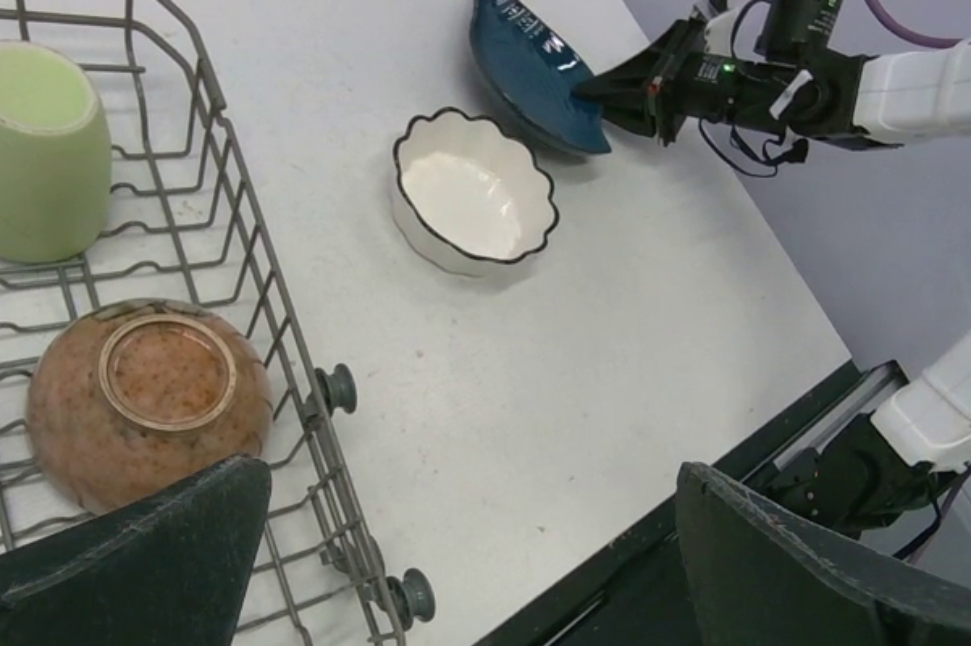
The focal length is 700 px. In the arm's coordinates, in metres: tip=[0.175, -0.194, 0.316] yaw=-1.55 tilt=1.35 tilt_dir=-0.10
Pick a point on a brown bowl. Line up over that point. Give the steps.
Brown bowl: at (151, 399)
Spot straight below the gripper: (234, 624)
Offset right in the picture ≈ -0.068 m
Offset up in the picture ≈ 0.096 m
Picture right, in the arm's axes = (cos(yaw), sin(yaw)) = (cos(-1.55), sin(-1.55)) = (0.021, -1.000)
Picture up, in the arm's axes = (-sin(yaw), cos(yaw)) = (1.000, 0.021)
Move = offset right * picture right + offset up * picture up = -0.068 * (0.021, -1.000) + 0.096 * (1.000, 0.021) = (0.095, 0.070) m
Target = tip + move = (0.175, -0.194) + (0.095, 0.070) = (0.270, -0.124) m
Distance to move = sqrt(0.095^2 + 0.070^2) = 0.118 m
Lined up to begin with (within 0.02 m)? 0.118 >= 0.02, so no
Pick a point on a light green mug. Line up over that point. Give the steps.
Light green mug: at (18, 184)
Spot straight below the gripper: (234, 624)
Offset right in the picture ≈ -0.152 m
Offset up in the picture ≈ 0.197 m
Picture right, in the arm's axes = (cos(yaw), sin(yaw)) = (cos(-1.55), sin(-1.55)) = (0.021, -1.000)
Picture up, in the arm's axes = (-sin(yaw), cos(yaw)) = (1.000, 0.021)
Move = offset right * picture right + offset up * picture up = -0.152 * (0.021, -1.000) + 0.197 * (1.000, 0.021) = (0.194, 0.156) m
Target = tip + move = (0.175, -0.194) + (0.194, 0.156) = (0.369, -0.038) m
Distance to move = sqrt(0.194^2 + 0.156^2) = 0.249 m
Lined up to begin with (within 0.02 m)? 0.249 >= 0.02, so no
